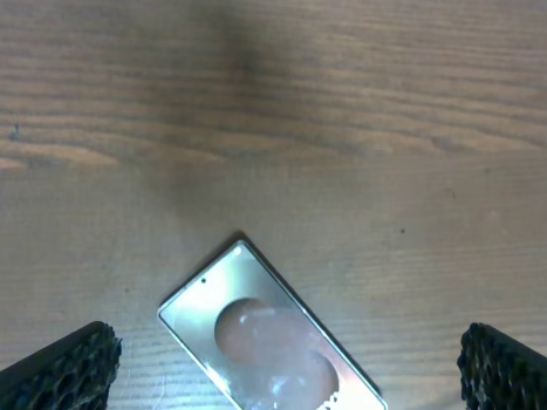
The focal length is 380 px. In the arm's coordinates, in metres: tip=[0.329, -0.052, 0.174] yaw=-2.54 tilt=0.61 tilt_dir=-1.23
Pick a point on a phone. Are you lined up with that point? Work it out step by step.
Phone: at (236, 316)
Spot straight below the gripper: (246, 292)
Gap right in the image ≈ -0.006 m
Gap up in the image ≈ -0.016 m
Image right, in the arm's axes = (cos(yaw), sin(yaw)) = (cos(-2.54), sin(-2.54)) = (-0.824, -0.566)
Image up, in the arm's axes = (-sin(yaw), cos(yaw)) = (0.566, -0.824)
Move = gap right * image right + gap up * image up = -0.006 * (-0.824, -0.566) + (-0.016) * (0.566, -0.824) = (-0.004, 0.017) m
Goal = tip + move = (0.329, -0.052) + (-0.004, 0.017) = (0.325, -0.035) m
Length of the move = sqrt((-0.004)^2 + 0.017^2) = 0.017 m
Lined up (within 0.02 m)? 0.017 < 0.02, so yes
